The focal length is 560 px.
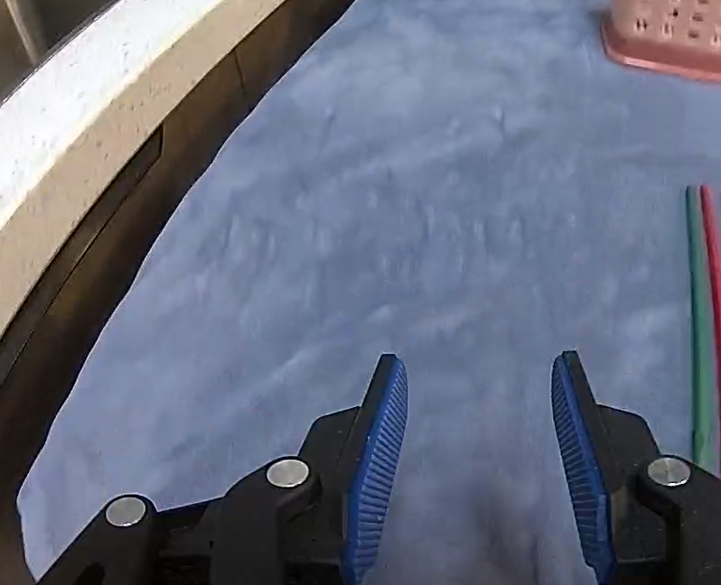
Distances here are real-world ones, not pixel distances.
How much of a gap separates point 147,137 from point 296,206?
0.382 feet

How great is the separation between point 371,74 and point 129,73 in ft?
0.53

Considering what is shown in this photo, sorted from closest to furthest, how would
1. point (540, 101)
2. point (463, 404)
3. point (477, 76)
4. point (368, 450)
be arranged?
1. point (368, 450)
2. point (463, 404)
3. point (540, 101)
4. point (477, 76)

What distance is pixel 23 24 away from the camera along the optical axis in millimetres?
567

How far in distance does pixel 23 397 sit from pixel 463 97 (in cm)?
32.3

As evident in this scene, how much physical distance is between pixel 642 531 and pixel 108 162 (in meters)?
0.32

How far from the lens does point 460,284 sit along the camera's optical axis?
0.829ft

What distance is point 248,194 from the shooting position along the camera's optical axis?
1.000 ft

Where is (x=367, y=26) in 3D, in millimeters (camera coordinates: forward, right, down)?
(398, -1, -205)

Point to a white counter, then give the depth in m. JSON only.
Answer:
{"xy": [186, 16], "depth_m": 0.334}

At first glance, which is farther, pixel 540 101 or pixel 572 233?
pixel 540 101

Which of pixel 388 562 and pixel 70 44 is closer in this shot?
pixel 388 562

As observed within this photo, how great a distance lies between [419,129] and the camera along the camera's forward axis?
0.32m

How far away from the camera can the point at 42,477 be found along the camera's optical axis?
22.2cm

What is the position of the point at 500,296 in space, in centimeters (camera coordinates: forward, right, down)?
(24.6, 6.3, 0.2)

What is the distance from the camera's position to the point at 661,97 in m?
0.31

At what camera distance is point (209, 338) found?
255 mm

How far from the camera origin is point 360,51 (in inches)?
14.80
